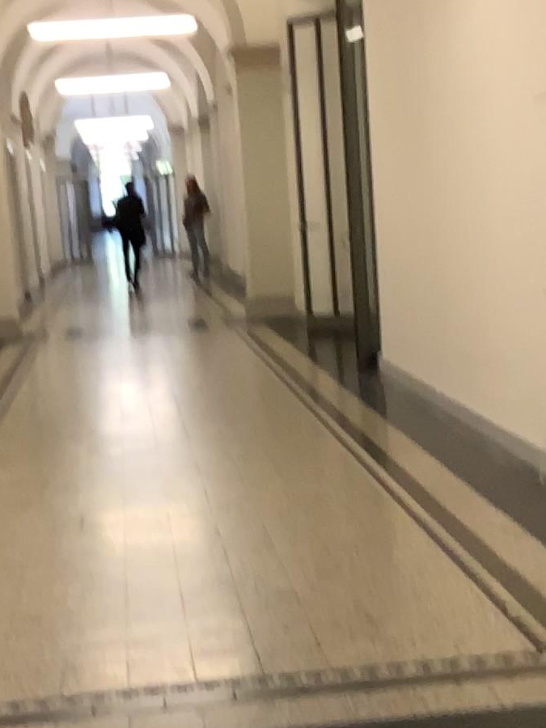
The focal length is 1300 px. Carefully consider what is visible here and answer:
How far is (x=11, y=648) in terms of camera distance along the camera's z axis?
4116 millimetres

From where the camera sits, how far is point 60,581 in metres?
4.75

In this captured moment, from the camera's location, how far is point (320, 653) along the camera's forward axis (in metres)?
3.90

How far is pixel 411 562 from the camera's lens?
4745mm

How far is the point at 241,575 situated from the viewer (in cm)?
469
